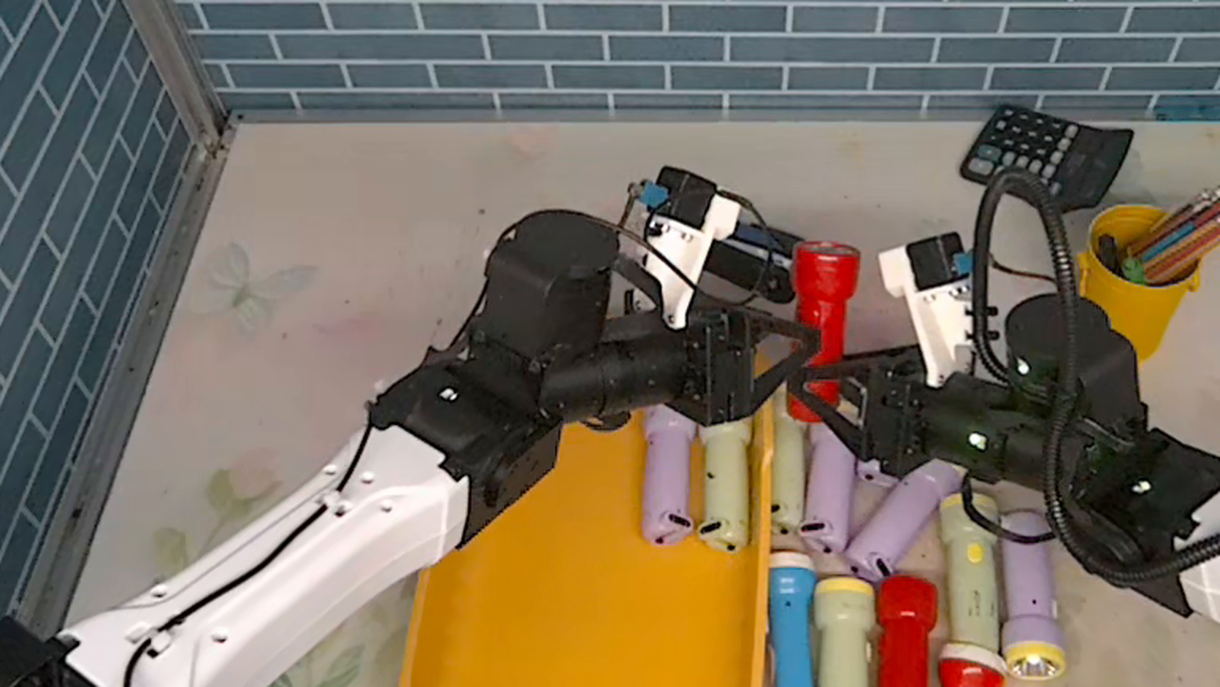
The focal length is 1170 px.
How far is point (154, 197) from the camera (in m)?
1.185
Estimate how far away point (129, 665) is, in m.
0.440
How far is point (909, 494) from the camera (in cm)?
93.5
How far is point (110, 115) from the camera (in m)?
1.103
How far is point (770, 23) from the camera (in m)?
1.196
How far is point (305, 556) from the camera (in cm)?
50.3
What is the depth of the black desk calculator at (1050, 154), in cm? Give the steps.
Edges: (985, 128), (1116, 181)
Actual size ≈ 14.3 cm
Size in pixels = √((1116 - 985)² + (181 - 128)²) = 141 px
Depth = focal length × actual size / size in pixels = 1170 × 14.3 / 141 = 118.7 cm
